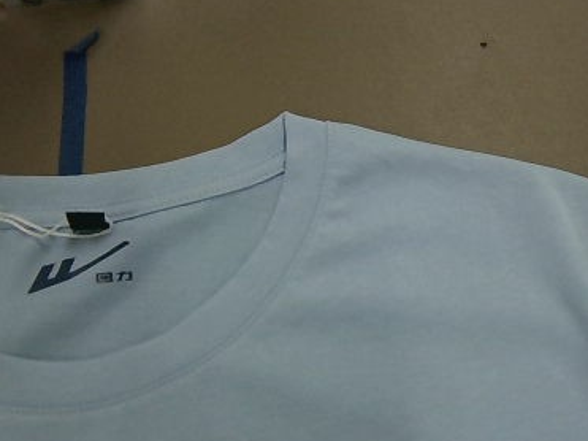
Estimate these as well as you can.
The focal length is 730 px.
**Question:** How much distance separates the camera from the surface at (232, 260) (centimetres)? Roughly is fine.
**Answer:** 29 cm.

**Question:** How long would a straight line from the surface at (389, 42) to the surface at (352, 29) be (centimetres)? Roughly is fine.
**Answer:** 2 cm.

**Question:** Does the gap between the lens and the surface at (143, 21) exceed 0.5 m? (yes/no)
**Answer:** No.

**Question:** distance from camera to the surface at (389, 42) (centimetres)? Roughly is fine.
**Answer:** 34 cm.

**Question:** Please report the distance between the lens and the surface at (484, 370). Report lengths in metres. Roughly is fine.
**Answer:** 0.27 m.

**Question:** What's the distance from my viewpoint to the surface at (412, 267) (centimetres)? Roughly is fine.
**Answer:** 29 cm.

